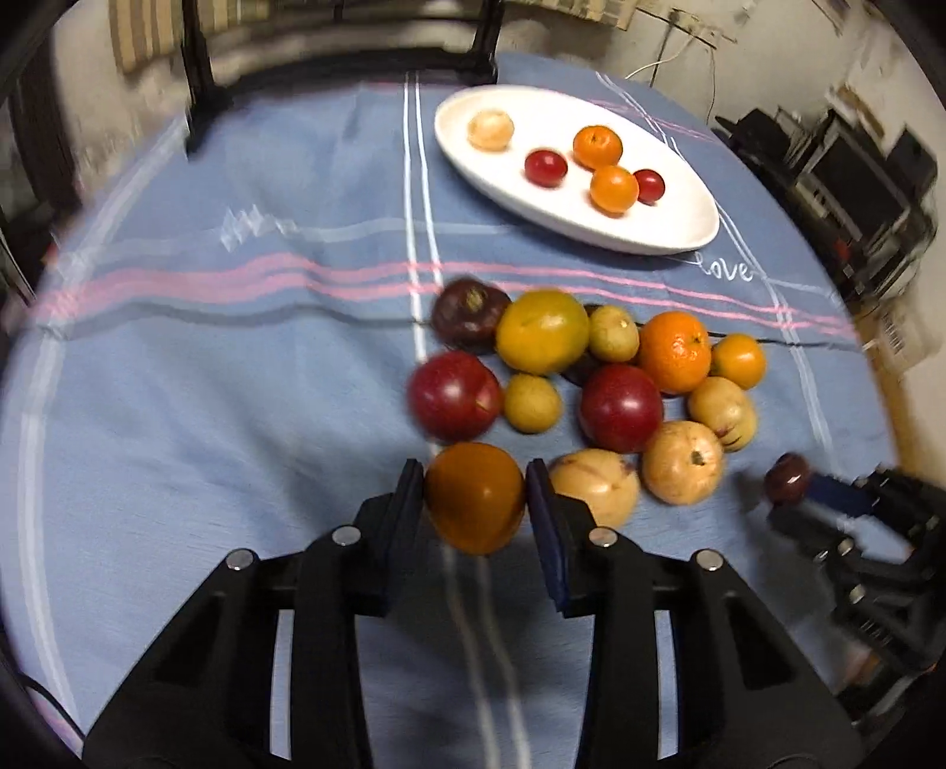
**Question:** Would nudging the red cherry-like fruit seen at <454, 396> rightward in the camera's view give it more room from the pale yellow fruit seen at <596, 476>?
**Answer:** no

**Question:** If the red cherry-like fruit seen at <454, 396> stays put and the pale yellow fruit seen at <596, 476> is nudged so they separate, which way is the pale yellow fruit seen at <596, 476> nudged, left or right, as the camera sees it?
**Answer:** right

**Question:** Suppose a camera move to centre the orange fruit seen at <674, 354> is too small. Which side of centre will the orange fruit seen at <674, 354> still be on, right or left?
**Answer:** right

